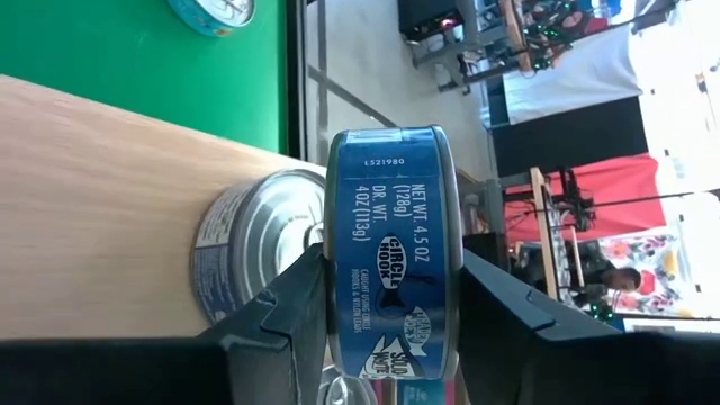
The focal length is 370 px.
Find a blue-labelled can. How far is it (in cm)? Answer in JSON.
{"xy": [394, 242], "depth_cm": 8.7}
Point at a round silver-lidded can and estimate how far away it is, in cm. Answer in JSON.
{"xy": [261, 226], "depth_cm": 15.4}
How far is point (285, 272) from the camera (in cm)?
8.4
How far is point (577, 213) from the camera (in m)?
2.949
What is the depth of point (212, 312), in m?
0.152
